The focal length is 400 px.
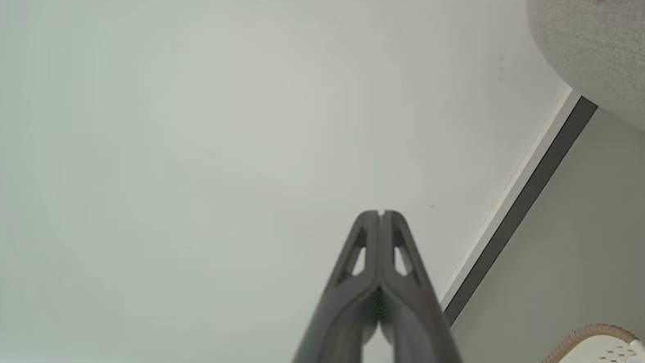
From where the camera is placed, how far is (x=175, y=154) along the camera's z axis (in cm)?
73.3

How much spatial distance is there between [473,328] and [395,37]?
24.42 inches

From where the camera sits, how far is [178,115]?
0.700m

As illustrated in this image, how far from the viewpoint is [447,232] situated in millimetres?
792

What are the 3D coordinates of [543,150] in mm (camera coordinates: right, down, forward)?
(404, -59, 687)

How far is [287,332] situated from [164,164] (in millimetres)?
463

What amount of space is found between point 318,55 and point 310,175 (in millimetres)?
213

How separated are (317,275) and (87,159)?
1.527 feet

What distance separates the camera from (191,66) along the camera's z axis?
661 millimetres

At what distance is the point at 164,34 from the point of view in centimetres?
64.0

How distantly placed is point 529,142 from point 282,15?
0.478m

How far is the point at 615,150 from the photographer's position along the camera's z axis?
0.591 m

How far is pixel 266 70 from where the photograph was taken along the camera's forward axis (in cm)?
65.8

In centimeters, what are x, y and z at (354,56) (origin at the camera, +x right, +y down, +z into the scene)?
(5.1, -19.7, 64.0)

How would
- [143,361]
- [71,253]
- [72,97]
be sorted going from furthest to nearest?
[143,361], [71,253], [72,97]

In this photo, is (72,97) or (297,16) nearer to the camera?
(297,16)

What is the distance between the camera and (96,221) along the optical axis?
80.5cm

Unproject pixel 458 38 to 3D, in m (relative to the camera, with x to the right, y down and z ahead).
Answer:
(0.214, -0.229, 0.616)

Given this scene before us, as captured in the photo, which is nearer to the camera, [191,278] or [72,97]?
[72,97]

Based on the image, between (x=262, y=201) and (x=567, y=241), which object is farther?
(x=262, y=201)

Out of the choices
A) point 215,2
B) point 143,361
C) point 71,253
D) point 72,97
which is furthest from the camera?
point 143,361

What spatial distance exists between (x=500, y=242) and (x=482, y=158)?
0.207m

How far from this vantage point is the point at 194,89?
0.678m
